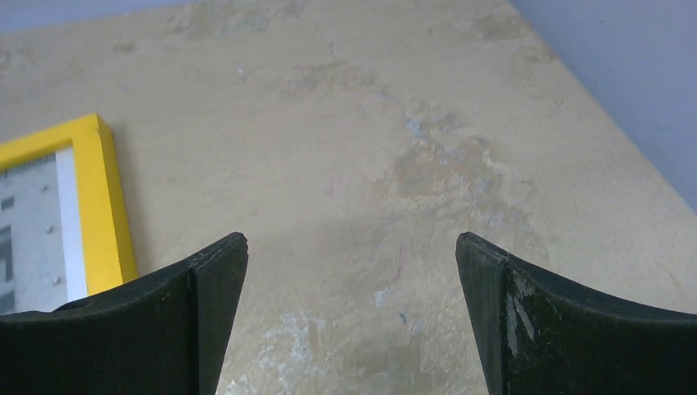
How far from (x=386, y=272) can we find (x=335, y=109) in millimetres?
148

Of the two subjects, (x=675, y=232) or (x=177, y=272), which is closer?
(x=177, y=272)

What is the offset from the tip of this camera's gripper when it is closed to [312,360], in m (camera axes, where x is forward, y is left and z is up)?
(0.045, 0.022, -0.070)

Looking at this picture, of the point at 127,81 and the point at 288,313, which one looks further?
the point at 127,81

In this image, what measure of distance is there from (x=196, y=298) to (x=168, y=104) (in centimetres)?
26.6

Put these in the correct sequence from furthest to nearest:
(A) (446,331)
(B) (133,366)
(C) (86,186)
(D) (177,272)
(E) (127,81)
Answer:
(E) (127,81)
(C) (86,186)
(A) (446,331)
(D) (177,272)
(B) (133,366)

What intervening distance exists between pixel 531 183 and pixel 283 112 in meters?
0.20

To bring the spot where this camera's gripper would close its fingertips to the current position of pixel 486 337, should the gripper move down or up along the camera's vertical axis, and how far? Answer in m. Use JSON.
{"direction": "down", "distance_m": 0.029}

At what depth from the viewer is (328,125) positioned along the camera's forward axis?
288 millimetres

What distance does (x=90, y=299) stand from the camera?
8.1 cm

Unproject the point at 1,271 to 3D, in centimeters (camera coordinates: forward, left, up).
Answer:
(22.1, 22.2, -4.2)

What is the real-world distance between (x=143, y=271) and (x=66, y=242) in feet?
0.17

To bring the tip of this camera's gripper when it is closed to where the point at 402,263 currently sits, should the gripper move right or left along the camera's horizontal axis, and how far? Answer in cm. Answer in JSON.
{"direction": "right", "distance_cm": 3.1}

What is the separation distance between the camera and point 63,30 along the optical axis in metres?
0.38

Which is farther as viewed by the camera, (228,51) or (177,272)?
(228,51)

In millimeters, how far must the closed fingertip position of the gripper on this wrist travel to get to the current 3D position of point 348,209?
96

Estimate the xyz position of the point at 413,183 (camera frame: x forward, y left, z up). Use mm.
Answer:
(255, -41, 14)

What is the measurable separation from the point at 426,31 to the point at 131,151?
0.946 feet

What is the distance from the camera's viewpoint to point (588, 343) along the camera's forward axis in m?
0.07

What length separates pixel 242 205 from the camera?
0.25 metres

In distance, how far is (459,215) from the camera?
0.24 meters

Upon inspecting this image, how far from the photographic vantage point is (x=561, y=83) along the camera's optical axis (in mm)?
305

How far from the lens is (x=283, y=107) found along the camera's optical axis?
11.91 inches

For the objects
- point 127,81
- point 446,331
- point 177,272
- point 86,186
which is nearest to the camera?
point 177,272

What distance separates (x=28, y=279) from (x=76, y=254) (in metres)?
0.03

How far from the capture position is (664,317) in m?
0.06

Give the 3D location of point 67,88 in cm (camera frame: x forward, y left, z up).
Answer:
(32.9, 26.8, 10.7)
